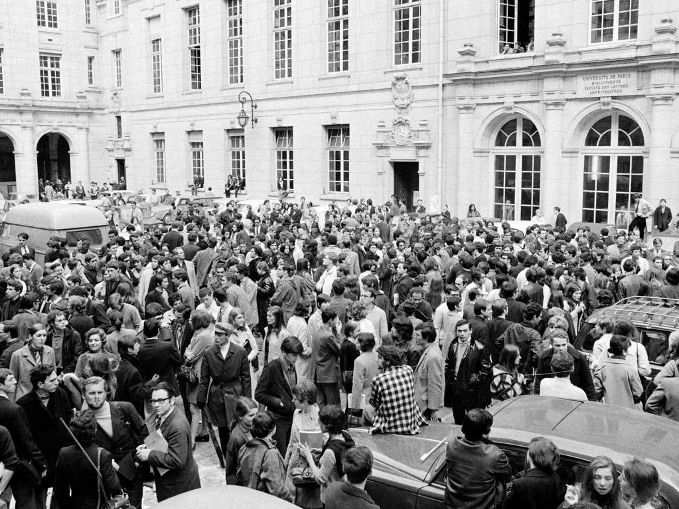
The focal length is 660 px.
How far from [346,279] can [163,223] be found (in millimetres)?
12269

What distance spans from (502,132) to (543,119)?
2.11 meters

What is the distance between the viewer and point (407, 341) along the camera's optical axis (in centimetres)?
760

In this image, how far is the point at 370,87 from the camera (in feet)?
88.7

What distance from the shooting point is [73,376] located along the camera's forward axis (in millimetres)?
6682

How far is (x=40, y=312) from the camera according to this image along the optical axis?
9.70 metres

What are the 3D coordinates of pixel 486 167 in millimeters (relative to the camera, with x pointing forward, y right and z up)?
(23802, 5338, 3154)

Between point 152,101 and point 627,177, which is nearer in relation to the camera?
point 627,177

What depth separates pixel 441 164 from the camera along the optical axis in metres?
24.7

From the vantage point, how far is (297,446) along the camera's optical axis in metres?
5.41

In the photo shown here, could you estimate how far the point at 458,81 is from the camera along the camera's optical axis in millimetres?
23605

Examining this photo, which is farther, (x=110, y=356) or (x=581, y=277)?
(x=581, y=277)

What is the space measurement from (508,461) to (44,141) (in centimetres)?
5069

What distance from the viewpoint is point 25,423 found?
594 cm

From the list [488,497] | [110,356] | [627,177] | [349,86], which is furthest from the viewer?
[349,86]

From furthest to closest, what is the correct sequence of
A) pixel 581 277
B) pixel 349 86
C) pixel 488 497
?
pixel 349 86
pixel 581 277
pixel 488 497

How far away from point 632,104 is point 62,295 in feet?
55.5

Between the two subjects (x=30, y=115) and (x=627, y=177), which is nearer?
(x=627, y=177)

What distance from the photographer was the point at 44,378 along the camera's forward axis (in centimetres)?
620

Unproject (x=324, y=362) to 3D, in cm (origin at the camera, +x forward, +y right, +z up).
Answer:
(809, -18, -132)

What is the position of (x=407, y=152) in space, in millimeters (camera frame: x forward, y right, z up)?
(25716, 2677, 4008)

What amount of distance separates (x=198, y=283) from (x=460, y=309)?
603cm

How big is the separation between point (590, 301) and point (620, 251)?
378cm
